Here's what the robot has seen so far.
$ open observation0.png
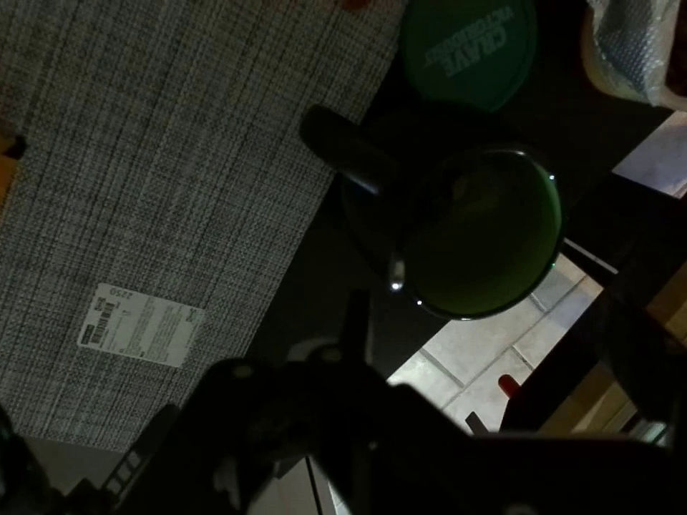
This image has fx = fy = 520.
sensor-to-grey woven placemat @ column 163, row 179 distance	0.298 meters
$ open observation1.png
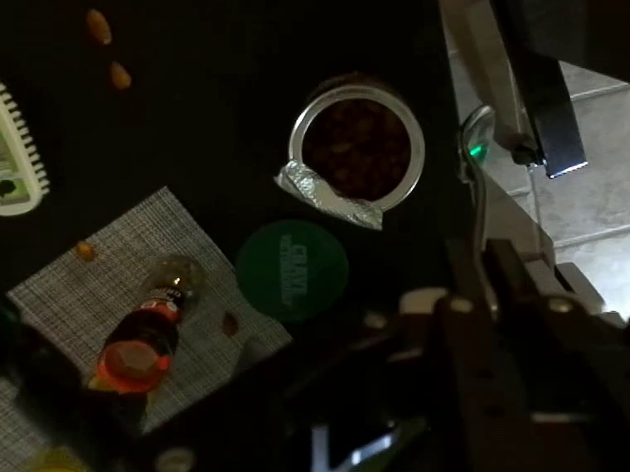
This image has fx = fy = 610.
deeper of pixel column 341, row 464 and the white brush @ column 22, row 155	the white brush @ column 22, row 155
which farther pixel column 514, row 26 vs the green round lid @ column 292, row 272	pixel column 514, row 26
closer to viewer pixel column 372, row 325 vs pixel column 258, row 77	pixel column 372, row 325
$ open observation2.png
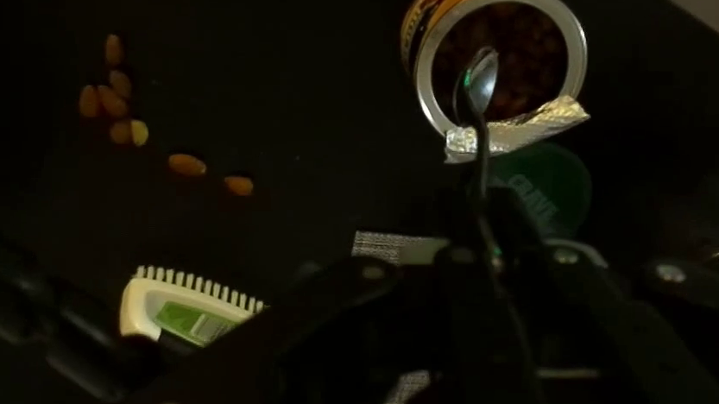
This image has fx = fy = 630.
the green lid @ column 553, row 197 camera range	0.412 meters
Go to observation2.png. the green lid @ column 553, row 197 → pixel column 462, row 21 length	0.151 meters
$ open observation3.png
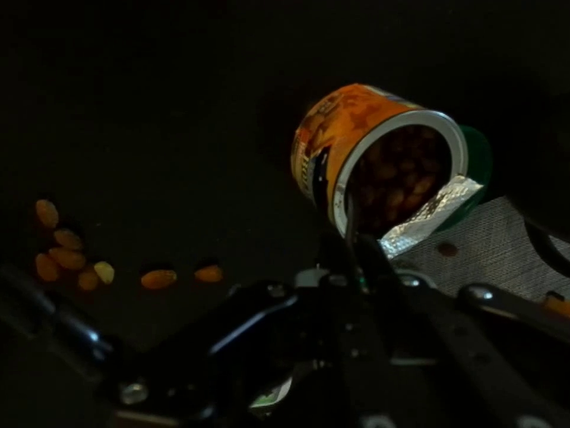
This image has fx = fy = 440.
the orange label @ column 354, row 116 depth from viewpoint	0.204 meters
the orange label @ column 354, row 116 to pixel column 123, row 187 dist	0.135 meters
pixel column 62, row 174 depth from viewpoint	0.230 meters
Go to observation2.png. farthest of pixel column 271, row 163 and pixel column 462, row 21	pixel column 271, row 163
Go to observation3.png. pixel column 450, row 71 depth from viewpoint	0.291 meters
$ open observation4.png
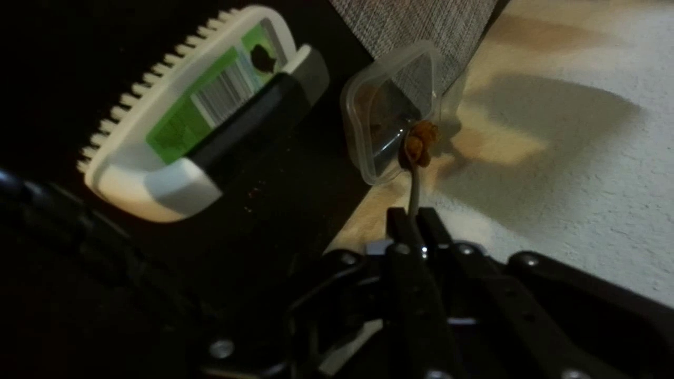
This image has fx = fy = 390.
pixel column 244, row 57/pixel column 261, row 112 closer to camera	pixel column 261, row 112
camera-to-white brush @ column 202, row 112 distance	0.158 meters
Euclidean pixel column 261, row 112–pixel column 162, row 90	0.041 meters
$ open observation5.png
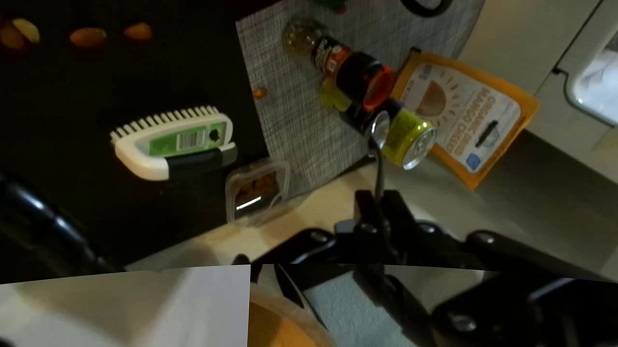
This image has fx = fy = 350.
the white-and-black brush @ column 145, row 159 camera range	0.284 meters
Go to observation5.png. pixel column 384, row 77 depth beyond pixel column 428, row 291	0.201 meters
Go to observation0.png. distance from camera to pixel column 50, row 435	0.347 meters
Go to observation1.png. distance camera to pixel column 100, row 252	0.481 meters
